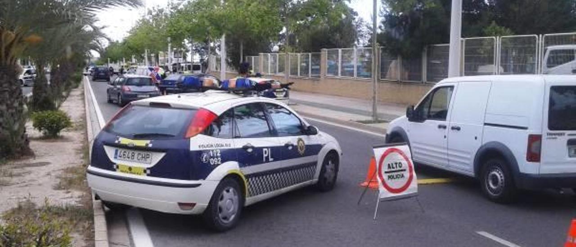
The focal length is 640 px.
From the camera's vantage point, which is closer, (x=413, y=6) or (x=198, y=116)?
(x=198, y=116)

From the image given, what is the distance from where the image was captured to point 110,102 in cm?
3036

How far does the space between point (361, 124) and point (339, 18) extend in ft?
38.3

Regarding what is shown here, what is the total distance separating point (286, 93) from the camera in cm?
2539

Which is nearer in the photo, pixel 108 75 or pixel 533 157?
pixel 533 157

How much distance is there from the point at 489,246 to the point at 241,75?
10.1m

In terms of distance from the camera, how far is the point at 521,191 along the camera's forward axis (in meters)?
9.35

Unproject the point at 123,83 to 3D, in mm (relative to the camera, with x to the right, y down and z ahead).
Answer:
(-7224, -1764, 28234)

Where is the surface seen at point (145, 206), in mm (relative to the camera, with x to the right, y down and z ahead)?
(-1510, 875, 6832)

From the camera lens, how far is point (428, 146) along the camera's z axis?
10.2 m

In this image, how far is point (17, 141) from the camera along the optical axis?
11789mm

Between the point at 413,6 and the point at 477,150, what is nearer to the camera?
the point at 477,150

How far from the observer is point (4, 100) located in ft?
38.5

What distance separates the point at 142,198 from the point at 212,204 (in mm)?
735

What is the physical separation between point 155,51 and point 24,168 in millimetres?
57819

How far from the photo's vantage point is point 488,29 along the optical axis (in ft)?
82.2

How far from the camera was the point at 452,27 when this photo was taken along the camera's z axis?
16062mm

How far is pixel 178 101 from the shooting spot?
292 inches

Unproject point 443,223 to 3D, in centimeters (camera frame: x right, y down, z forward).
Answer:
(181, 117, 754)

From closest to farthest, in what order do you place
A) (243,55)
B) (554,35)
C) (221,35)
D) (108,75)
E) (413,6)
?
(554,35) < (413,6) < (221,35) < (243,55) < (108,75)

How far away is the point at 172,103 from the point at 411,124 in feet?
15.6

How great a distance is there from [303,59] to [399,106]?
44.6 ft

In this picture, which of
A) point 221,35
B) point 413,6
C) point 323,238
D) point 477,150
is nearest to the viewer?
point 323,238
